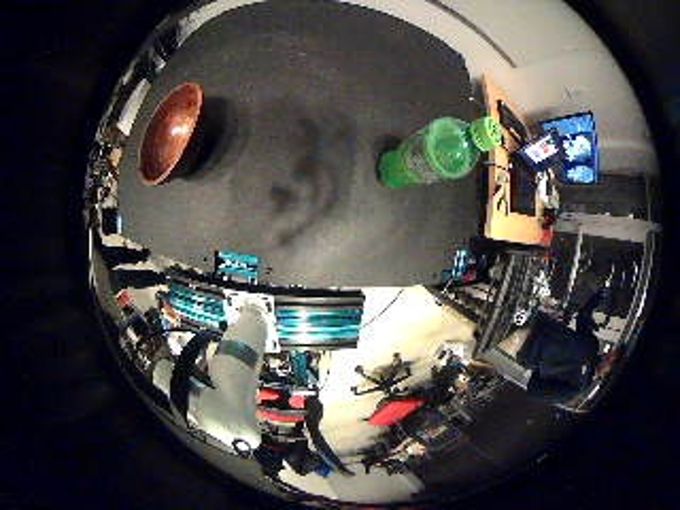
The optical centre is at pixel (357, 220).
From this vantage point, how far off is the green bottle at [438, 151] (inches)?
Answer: 6.1in
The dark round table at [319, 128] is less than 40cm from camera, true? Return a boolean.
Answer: True
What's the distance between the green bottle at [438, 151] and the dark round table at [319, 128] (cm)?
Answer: 23.7cm
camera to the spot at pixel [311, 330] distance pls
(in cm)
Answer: 36.2cm
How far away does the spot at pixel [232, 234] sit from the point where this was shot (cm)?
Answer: 23.6cm
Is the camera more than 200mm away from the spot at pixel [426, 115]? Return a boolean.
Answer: True
